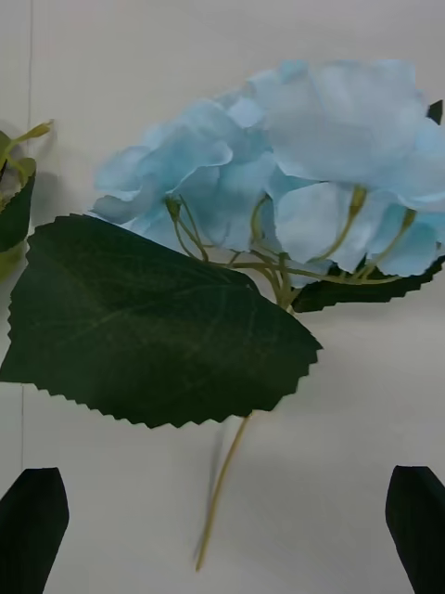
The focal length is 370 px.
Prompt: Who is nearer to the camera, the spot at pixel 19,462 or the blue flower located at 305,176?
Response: blue flower located at 305,176

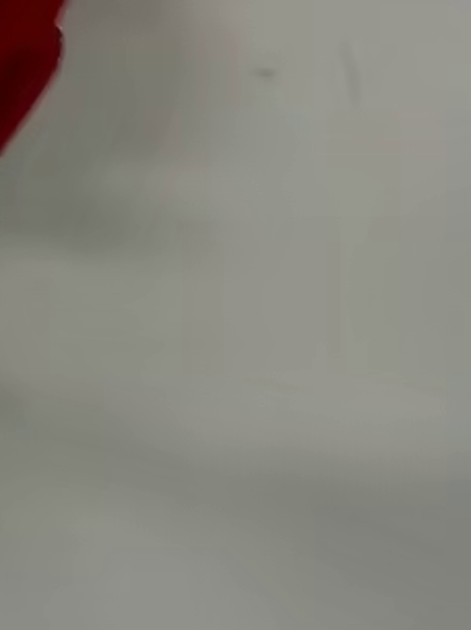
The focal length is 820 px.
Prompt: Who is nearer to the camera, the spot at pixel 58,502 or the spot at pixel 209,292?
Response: spot at pixel 209,292

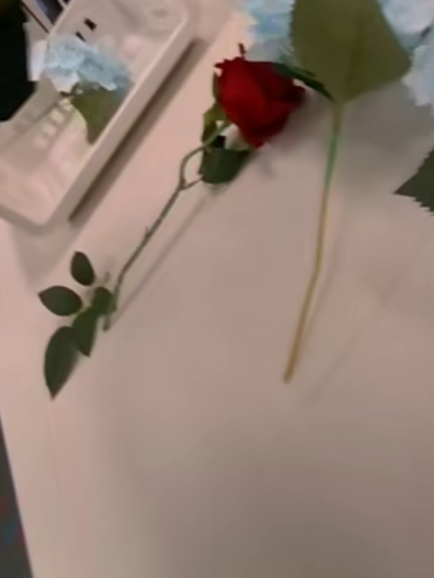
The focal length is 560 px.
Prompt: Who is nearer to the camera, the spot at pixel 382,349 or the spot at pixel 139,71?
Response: spot at pixel 382,349

